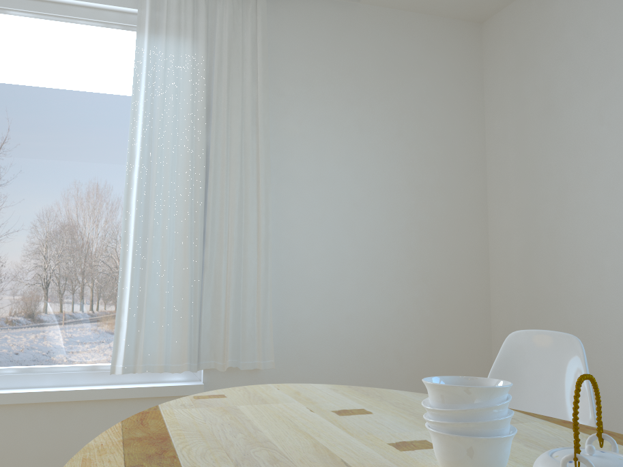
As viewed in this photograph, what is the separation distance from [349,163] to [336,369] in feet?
3.75

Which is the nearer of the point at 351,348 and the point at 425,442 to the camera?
the point at 425,442

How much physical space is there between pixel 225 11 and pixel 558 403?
2.48 m

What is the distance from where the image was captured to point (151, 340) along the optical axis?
9.56 feet

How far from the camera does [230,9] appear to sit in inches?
126

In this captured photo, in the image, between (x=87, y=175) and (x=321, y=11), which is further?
(x=321, y=11)

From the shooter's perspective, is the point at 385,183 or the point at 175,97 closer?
the point at 175,97

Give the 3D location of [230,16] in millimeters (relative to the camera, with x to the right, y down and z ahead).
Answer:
(-435, -1174, 3198)

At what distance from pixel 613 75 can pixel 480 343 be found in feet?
5.49

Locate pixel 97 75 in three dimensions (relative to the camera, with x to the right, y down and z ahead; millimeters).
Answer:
(-1120, -827, 3117)

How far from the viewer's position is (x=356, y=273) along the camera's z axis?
134 inches

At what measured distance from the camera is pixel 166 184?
3.01 m

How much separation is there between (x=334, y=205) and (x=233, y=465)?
93.2 inches

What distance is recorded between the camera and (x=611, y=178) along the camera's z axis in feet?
9.08

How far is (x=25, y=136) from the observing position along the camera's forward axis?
2.99 metres

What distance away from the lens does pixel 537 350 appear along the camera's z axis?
201cm

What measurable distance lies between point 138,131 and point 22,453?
1.59 m

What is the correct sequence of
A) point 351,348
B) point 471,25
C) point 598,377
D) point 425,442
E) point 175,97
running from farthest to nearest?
point 471,25, point 351,348, point 175,97, point 598,377, point 425,442

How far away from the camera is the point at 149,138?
3053 mm

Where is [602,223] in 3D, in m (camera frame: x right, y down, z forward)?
(1.36, -0.05, 2.82)

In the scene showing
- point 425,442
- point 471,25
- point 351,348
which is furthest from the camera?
point 471,25

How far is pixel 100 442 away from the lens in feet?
4.10

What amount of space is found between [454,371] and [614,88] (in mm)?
1762
